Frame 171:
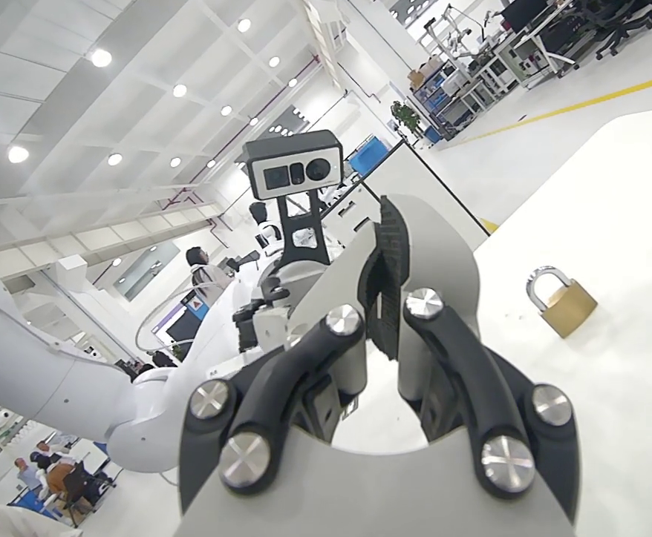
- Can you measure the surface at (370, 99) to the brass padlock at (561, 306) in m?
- The distance is about 6.06 meters.
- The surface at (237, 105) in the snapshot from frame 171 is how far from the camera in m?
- It's roughly 5.54 meters from the lens.
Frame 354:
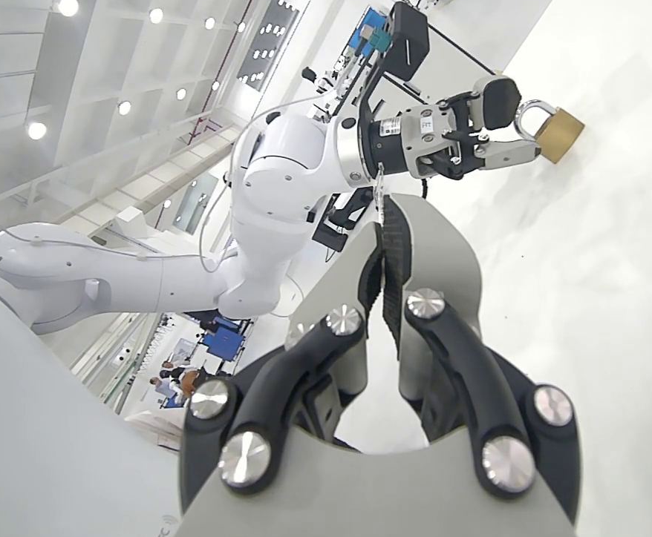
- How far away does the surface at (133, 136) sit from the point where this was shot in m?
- That's 4.90 meters.
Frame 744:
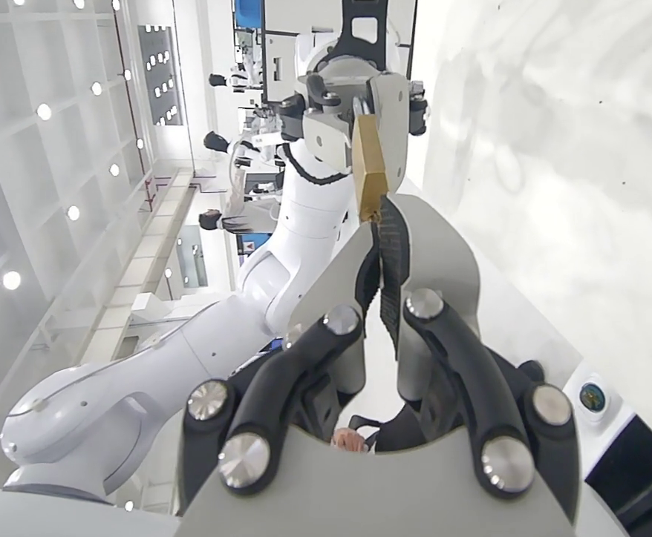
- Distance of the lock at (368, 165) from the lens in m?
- Approximately 0.13 meters.
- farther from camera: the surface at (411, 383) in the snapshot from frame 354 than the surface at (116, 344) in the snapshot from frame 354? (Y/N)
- N
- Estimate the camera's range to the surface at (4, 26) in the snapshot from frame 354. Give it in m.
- The camera is 2.60 meters from the surface at (4, 26) in the snapshot from frame 354.
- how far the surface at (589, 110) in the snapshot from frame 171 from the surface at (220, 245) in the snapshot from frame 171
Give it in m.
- I get 5.05 meters.
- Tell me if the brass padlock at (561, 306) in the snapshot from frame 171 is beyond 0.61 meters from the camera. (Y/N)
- N
